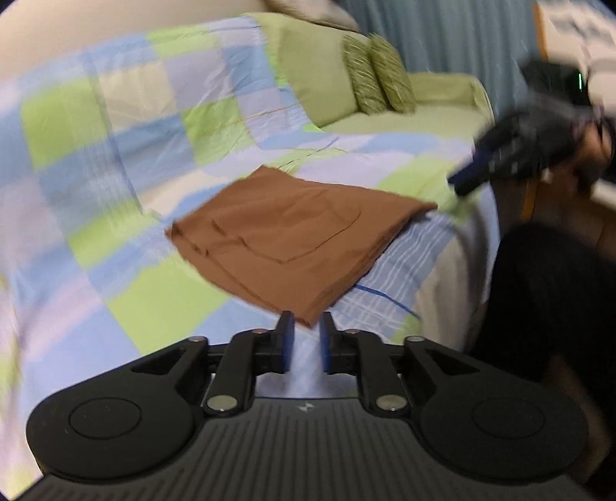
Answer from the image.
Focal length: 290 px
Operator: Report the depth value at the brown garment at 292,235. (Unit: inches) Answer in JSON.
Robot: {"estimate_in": 12.3}
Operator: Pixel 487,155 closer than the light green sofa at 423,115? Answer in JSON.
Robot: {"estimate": true}
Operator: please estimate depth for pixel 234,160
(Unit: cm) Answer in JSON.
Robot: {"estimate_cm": 64.3}
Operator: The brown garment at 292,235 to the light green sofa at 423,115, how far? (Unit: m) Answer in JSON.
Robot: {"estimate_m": 0.967}
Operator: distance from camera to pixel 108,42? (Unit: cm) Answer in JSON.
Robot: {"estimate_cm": 40.4}
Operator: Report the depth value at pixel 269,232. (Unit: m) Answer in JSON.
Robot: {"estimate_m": 0.327}
